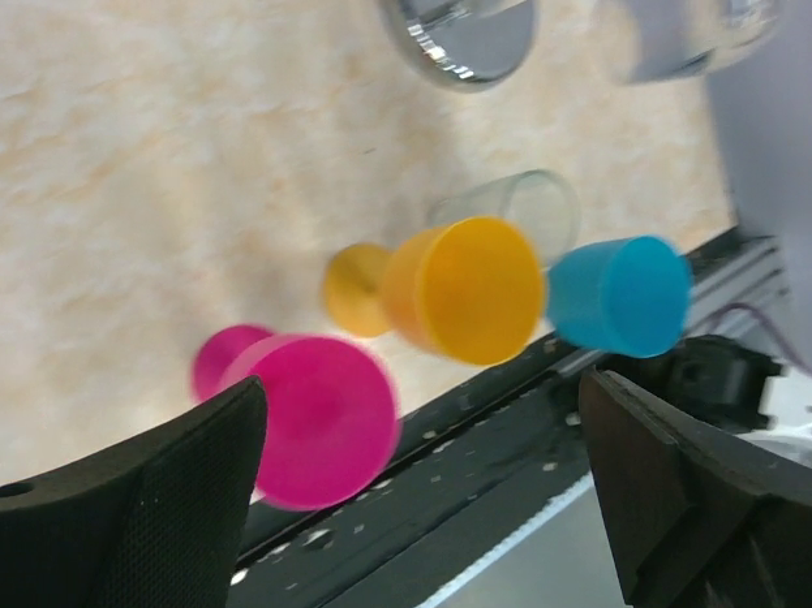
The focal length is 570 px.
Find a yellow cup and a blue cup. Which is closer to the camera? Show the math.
Yellow cup: pixel (451, 289), depth: about 31.2 cm
Blue cup: pixel (600, 283), depth: about 35.4 cm
Depths: 31.2 < 35.4
Closer: yellow cup
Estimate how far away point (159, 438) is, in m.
0.099
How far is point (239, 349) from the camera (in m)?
0.401
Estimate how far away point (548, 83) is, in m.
0.536
